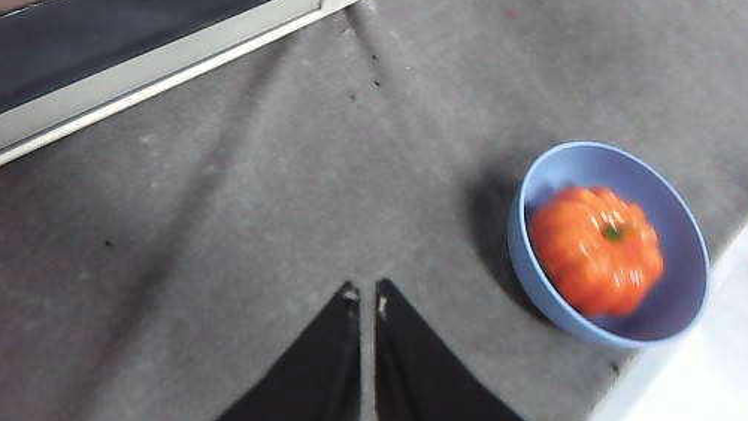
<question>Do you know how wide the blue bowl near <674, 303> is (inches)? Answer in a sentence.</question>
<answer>Width-wise, the blue bowl near <674, 303> comes in at 5.5in.</answer>
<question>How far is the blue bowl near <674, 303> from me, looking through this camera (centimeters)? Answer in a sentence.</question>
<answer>From where the picture was taken, the blue bowl near <674, 303> is about 44.2cm away.</answer>
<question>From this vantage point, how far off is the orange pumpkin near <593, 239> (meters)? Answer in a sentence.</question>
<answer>The orange pumpkin near <593, 239> sits 0.439m from the camera.</answer>
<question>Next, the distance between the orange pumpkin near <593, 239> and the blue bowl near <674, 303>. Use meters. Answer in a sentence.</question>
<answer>As the crow flies, the orange pumpkin near <593, 239> to the blue bowl near <674, 303> is 0.067m.</answer>
